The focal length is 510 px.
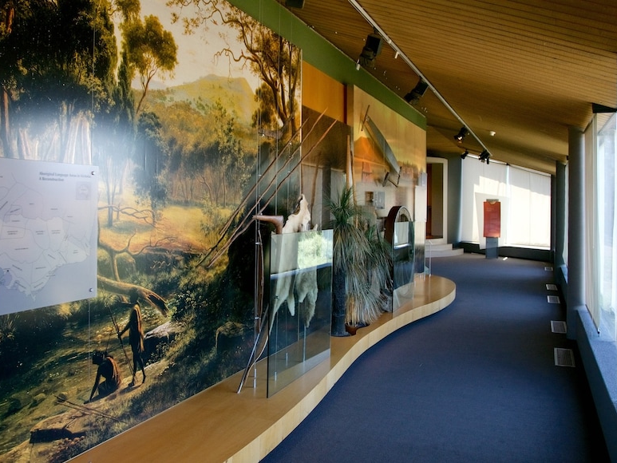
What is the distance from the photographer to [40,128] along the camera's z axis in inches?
100

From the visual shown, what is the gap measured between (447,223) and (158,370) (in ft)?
56.7

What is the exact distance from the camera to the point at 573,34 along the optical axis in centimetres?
358

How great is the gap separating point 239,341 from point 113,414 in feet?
4.89

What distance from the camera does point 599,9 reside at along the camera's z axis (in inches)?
118

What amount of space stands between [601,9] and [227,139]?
2.71 m

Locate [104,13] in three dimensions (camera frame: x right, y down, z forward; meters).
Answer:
(-1.19, -1.27, 2.92)

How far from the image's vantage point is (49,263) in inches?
103

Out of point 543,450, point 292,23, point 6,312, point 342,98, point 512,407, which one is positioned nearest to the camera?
point 6,312

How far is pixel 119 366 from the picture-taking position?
312 cm

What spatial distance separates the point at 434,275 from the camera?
12.5 m

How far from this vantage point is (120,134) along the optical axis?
3077 mm

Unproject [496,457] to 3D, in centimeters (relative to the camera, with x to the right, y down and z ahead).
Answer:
(124, 149, 339)

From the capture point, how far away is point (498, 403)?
14.5 feet

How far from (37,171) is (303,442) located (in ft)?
8.13

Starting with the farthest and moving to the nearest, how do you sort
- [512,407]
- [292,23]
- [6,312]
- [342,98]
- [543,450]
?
[342,98] → [292,23] → [512,407] → [543,450] → [6,312]

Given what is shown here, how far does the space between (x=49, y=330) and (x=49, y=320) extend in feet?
0.18

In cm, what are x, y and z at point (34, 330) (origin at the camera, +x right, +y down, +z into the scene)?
(-140, 50, 256)

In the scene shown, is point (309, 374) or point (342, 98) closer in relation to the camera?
point (309, 374)

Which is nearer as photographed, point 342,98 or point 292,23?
point 292,23

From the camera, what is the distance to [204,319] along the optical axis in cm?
396

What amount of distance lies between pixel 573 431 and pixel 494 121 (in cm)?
612

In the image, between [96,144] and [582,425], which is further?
[582,425]
